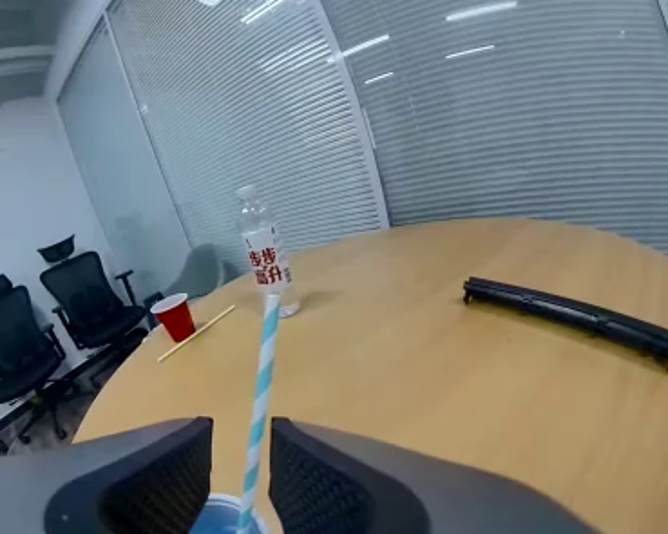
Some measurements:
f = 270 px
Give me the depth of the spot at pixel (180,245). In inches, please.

Approx. 59.3 inches

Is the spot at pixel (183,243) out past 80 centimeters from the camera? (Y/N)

Y

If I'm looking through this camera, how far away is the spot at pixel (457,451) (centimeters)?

Approx. 19.3 centimeters

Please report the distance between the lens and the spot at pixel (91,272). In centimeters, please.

Approx. 164.2 centimeters

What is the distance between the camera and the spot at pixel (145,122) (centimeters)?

Approx. 121.3 centimeters

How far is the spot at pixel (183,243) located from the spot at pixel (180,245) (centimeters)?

Approx. 4.4 centimeters

